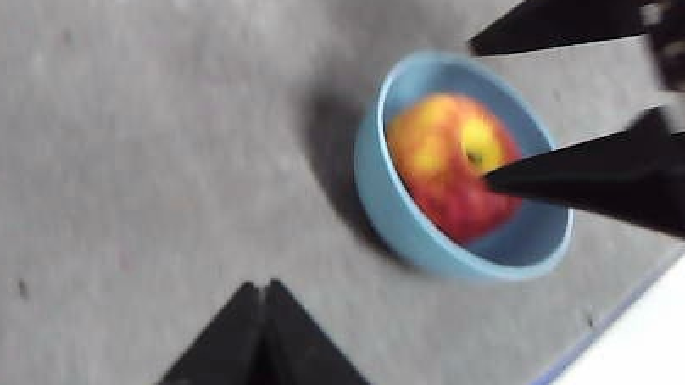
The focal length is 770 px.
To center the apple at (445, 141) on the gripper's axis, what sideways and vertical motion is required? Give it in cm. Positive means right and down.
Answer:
+9, +7
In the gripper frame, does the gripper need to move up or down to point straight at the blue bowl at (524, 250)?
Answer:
down
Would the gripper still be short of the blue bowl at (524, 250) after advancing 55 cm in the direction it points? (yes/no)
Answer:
no
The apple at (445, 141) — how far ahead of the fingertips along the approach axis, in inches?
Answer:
10
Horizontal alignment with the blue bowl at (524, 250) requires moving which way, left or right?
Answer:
right
